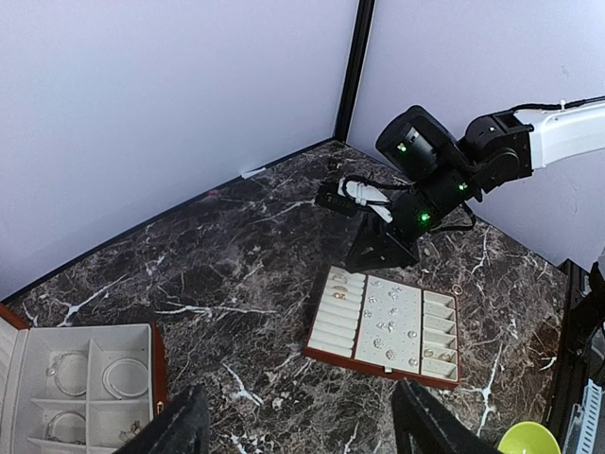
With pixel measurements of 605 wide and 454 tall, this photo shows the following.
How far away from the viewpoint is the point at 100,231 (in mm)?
498

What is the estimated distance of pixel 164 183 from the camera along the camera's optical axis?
22.26 inches

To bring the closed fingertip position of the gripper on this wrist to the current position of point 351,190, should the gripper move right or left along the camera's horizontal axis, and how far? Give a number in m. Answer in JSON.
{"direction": "right", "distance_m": 0.065}

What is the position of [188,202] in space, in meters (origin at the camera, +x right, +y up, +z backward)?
(-0.206, 0.050, -0.608)

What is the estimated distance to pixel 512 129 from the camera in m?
0.281

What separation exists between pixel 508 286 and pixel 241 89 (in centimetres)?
64.0

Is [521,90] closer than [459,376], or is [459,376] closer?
[459,376]

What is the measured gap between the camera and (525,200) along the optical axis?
645 mm

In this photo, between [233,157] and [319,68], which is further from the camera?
[319,68]

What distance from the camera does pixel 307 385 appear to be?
0.364 m

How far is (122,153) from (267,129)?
338mm

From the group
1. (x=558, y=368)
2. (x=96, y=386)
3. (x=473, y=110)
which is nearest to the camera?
(x=96, y=386)

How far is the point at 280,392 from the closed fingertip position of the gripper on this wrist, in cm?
29.7

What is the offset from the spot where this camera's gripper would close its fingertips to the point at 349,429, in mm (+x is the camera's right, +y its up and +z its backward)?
(61, -179, -231)

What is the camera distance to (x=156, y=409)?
0.876 ft

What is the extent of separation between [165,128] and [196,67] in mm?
115

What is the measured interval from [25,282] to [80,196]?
180 millimetres

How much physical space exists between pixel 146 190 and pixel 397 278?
461 millimetres

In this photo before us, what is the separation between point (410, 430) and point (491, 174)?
31.1 cm

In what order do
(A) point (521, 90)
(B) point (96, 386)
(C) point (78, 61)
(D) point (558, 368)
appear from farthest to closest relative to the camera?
1. (A) point (521, 90)
2. (D) point (558, 368)
3. (C) point (78, 61)
4. (B) point (96, 386)

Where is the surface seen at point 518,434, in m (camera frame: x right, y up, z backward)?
(0.281, -0.258, -0.281)

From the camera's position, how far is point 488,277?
0.536m

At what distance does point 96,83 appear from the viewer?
1.210ft

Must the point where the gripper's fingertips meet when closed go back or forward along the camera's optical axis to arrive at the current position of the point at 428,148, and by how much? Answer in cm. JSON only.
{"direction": "forward", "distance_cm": 22.8}

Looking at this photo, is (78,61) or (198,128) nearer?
(78,61)

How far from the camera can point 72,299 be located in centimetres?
39.9

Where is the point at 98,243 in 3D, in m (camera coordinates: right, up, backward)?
(-0.348, -0.027, -0.505)
